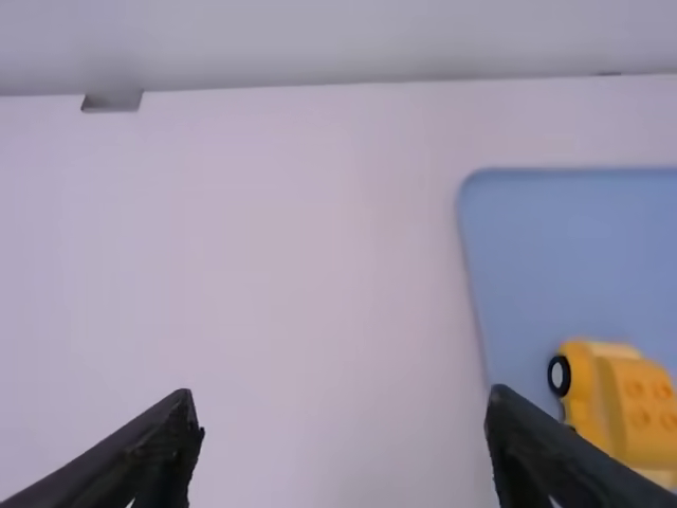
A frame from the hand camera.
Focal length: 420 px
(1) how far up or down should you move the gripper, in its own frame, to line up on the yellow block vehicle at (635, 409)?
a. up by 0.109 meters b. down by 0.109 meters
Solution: b
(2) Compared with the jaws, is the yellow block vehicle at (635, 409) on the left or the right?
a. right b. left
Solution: a
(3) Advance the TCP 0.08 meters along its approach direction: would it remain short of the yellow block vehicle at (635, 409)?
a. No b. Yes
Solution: b
